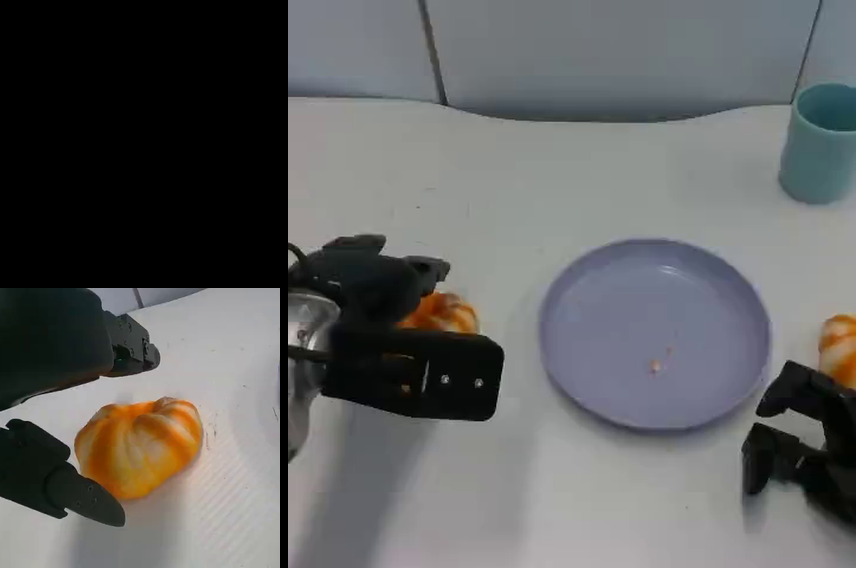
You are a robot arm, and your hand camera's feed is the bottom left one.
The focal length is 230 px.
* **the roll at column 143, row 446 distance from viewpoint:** 16.5 centimetres
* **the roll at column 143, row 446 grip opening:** 9.8 centimetres
